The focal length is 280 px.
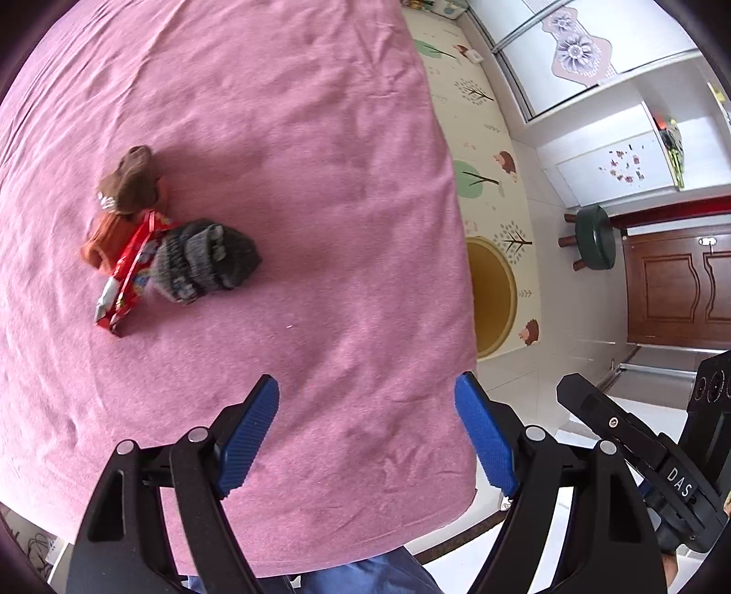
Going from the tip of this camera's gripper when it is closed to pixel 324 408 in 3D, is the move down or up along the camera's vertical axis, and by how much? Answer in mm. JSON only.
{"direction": "down", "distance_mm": 52}

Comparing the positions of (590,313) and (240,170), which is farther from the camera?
(590,313)

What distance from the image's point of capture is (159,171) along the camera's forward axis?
174 millimetres

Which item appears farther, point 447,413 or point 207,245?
point 447,413

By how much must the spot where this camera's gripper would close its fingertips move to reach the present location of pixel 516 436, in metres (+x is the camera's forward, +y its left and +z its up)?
(-0.059, -0.047, -0.006)

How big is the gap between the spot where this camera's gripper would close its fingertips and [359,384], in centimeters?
11.3

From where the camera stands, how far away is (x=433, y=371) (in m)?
0.261

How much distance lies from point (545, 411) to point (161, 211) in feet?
5.209

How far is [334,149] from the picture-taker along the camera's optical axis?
234 millimetres

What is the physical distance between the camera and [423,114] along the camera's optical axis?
0.278 m

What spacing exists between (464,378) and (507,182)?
1208 mm

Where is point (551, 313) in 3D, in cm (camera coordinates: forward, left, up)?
(114.0, -88.8, -3.8)

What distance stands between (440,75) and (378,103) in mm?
1091

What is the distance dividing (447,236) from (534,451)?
0.814ft

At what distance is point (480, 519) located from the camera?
1.044 meters

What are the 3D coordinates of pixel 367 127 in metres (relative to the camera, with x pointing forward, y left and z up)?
(0.249, 0.000, 0.184)

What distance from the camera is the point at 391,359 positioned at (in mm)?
249

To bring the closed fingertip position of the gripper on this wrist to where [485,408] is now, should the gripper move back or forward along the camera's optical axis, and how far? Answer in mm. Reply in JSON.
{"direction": "back", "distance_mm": 45}

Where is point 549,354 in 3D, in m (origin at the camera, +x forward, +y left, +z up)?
(1.142, -0.886, -0.240)

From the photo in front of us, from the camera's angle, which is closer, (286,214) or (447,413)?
(286,214)

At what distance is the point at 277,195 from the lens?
0.704 feet

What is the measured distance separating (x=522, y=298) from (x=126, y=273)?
120.1 cm

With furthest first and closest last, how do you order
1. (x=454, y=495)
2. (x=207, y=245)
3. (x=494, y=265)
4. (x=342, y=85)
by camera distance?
(x=494, y=265)
(x=454, y=495)
(x=342, y=85)
(x=207, y=245)

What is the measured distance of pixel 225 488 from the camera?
0.060 meters

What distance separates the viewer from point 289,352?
0.217 metres

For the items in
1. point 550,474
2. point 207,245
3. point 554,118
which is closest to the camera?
point 550,474

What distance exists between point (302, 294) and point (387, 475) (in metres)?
0.188
